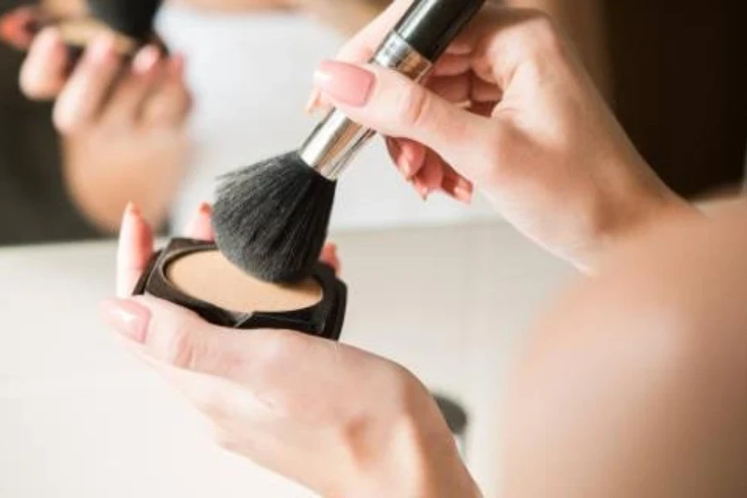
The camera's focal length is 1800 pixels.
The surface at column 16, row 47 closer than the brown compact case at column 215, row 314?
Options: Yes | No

No

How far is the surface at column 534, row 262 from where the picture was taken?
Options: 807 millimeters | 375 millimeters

807 millimeters

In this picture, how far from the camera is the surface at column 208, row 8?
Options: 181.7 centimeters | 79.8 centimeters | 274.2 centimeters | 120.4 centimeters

79.8 centimeters

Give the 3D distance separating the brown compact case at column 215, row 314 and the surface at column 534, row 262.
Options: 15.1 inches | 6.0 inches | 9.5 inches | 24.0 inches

9.5 inches

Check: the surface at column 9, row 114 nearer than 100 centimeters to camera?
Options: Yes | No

Yes

